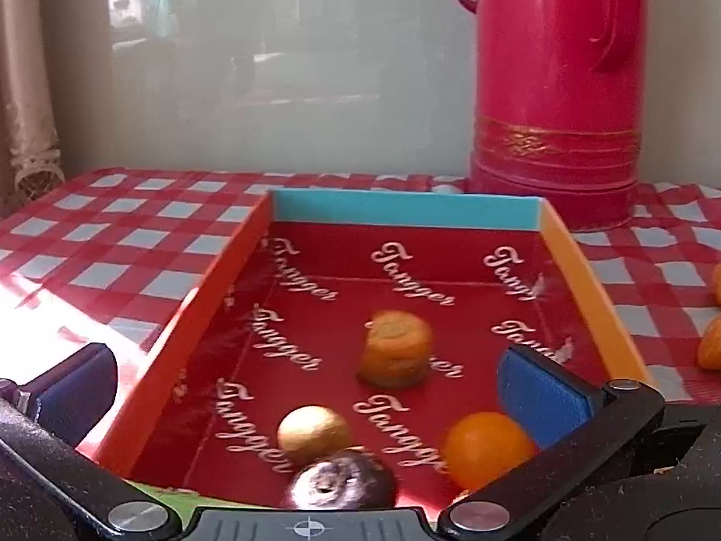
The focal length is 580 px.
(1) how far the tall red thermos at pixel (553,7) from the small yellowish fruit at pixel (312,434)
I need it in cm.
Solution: The straight-line distance between the tall red thermos and the small yellowish fruit at pixel (312,434) is 32.9 cm.
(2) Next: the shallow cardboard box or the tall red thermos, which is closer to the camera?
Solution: Of the tall red thermos and the shallow cardboard box, the one nearer the lens is the shallow cardboard box.
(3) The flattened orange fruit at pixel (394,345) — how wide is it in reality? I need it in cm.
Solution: The width across the flattened orange fruit at pixel (394,345) works out to 3.1 cm.
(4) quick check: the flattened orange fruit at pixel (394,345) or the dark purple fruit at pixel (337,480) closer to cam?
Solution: The nearer to the camera, of the flattened orange fruit at pixel (394,345) and the dark purple fruit at pixel (337,480), is the dark purple fruit.
